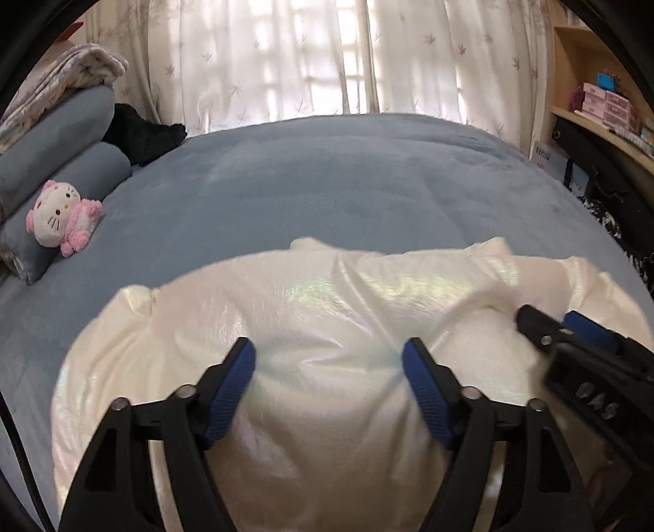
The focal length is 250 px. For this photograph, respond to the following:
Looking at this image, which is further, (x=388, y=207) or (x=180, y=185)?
(x=180, y=185)

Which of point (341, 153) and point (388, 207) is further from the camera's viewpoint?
point (341, 153)

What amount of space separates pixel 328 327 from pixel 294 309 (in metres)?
0.023

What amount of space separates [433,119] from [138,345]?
1087 millimetres

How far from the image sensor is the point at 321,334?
138mm

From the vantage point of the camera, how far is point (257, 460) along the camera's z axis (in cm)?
9.3

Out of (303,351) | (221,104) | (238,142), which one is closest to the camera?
(303,351)

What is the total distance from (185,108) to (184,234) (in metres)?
0.965

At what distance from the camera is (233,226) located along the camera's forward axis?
0.352m

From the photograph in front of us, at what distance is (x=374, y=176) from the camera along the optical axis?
1.408 ft

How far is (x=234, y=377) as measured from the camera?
95 millimetres

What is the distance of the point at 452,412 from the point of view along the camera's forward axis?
68 mm

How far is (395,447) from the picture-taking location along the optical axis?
3.71 inches

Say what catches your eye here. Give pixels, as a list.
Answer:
- shelf (572, 53)

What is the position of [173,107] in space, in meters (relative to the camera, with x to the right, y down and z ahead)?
(-0.711, -0.800, 0.825)

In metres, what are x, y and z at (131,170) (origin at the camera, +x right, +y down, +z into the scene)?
(-0.745, -0.412, 0.693)

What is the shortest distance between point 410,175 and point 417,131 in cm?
37.0

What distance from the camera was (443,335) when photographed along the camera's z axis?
0.136 meters
